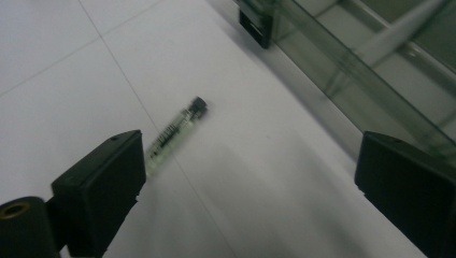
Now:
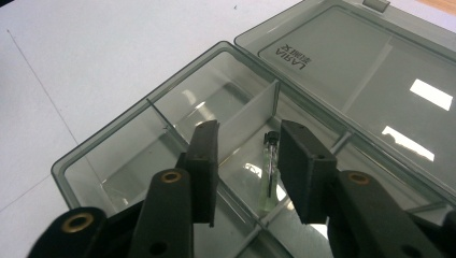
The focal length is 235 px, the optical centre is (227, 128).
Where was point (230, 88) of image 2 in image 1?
out of view
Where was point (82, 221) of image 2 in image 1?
on the gripper
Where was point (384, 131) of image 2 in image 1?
out of view
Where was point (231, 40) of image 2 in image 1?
out of view
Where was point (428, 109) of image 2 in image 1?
out of view
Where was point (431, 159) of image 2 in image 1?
out of view
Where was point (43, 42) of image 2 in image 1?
out of view
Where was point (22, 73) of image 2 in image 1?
out of view
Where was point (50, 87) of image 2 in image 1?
out of view
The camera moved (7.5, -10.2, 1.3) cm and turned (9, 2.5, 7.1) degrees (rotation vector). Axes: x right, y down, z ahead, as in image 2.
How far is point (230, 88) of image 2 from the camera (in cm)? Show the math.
Match in image 1: out of view, so can't triangulate
Depth: about 18.8 cm
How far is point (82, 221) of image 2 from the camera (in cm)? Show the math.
Match in image 1: it moves with the camera, so can't triangulate
Depth: about 5.5 cm
